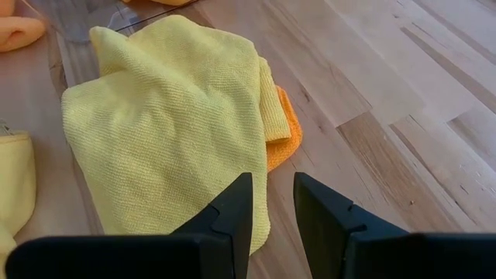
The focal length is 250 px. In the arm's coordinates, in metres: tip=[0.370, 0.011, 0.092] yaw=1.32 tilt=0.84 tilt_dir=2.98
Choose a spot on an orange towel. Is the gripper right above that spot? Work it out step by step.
Orange towel: at (281, 149)
Going straight down, the gripper lands at: (279, 222)
Error right in the picture: about 0.005 m
Error up in the picture: about 0.054 m
Picture right, in the arm's axes = (cos(yaw), sin(yaw)) = (cos(1.32), sin(1.32)) = (0.248, 0.969)
Picture up, in the arm's axes = (-sin(yaw), cos(yaw)) = (-0.969, 0.248)
Move = error right * picture right + error up * picture up = 0.005 * (0.248, 0.969) + 0.054 * (-0.969, 0.248) = (-0.051, 0.018) m
Goal = tip + move = (0.370, 0.011) + (-0.051, 0.018) = (0.319, 0.029) m
Distance to move = sqrt((-0.051)^2 + 0.018^2) = 0.054 m
Lined up (within 0.02 m)? 0.054 >= 0.02, so no
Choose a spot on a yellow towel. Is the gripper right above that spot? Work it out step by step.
Yellow towel: at (166, 125)
Going straight down, the gripper lands at: (279, 222)
Error right in the picture: about -0.078 m
Error up in the picture: about 0.058 m
Picture right, in the arm's axes = (cos(yaw), sin(yaw)) = (cos(1.32), sin(1.32)) = (0.248, 0.969)
Picture up, in the arm's axes = (-sin(yaw), cos(yaw)) = (-0.969, 0.248)
Move = error right * picture right + error up * picture up = -0.078 * (0.248, 0.969) + 0.058 * (-0.969, 0.248) = (-0.076, -0.061) m
Goal = tip + move = (0.370, 0.011) + (-0.076, -0.061) = (0.294, -0.050) m
Distance to move = sqrt((-0.076)^2 + (-0.061)^2) = 0.097 m
Lined up (within 0.02 m)? 0.097 >= 0.02, so no
